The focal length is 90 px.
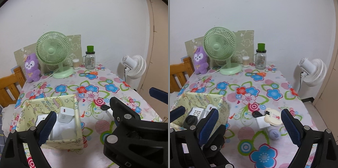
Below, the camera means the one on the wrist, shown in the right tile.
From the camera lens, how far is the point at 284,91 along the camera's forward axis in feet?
1.43

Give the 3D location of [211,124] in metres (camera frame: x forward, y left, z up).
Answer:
(0.082, 0.049, -0.047)

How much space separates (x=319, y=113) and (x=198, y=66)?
172.0 cm

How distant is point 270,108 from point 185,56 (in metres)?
0.80

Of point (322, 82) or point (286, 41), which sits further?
point (322, 82)

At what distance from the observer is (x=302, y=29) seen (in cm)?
59.1

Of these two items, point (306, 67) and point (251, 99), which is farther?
point (306, 67)

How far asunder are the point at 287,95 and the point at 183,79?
2.998 feet

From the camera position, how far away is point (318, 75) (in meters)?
0.57

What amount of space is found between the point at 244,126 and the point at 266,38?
646mm

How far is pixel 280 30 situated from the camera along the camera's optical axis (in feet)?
1.96

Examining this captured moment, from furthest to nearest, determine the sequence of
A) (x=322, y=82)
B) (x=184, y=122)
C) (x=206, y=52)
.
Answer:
(x=322, y=82), (x=206, y=52), (x=184, y=122)

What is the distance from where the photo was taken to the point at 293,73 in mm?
876

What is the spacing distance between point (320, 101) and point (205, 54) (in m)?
1.60

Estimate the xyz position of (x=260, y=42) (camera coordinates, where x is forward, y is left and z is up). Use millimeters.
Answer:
(642, -57, 342)

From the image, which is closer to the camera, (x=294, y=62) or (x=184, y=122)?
(x=184, y=122)

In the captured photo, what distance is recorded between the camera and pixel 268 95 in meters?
0.41

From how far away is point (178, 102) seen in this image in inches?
9.01

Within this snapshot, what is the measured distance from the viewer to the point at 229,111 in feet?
1.03

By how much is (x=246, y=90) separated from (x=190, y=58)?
59.3 cm

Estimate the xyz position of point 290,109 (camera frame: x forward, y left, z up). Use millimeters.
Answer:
(335, -159, -109)

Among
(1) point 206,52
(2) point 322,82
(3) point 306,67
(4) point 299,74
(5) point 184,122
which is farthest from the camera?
(2) point 322,82

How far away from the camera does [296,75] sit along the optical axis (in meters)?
0.90
